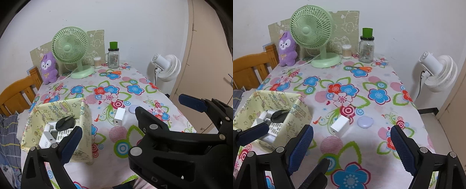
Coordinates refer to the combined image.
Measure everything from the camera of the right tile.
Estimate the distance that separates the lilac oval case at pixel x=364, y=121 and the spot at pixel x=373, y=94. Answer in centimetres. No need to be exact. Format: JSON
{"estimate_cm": 13}
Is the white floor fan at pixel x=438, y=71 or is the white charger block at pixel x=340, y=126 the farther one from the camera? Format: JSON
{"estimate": "white floor fan"}
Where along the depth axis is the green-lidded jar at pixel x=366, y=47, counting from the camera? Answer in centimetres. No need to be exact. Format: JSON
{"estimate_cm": 54}
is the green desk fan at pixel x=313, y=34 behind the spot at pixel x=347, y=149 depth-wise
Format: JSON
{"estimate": true}
